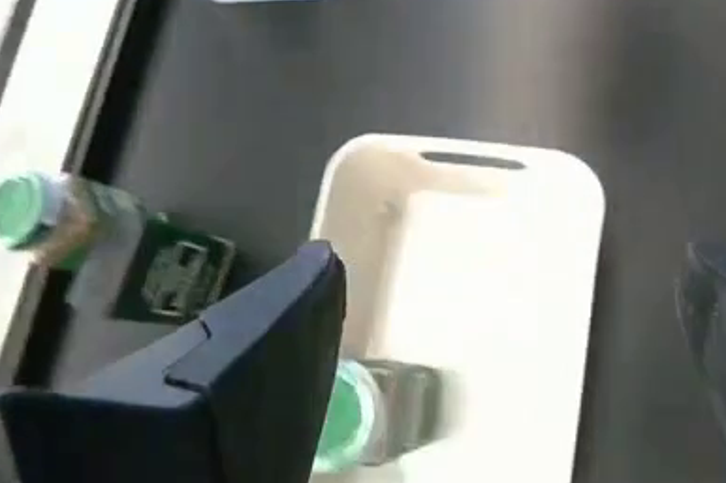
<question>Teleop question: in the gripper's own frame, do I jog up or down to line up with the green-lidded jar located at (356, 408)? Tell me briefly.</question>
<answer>It's down in the gripper's frame.</answer>
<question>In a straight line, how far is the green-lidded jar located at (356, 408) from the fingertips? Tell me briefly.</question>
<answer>About 166 mm from the green-lidded jar located at (356, 408).</answer>
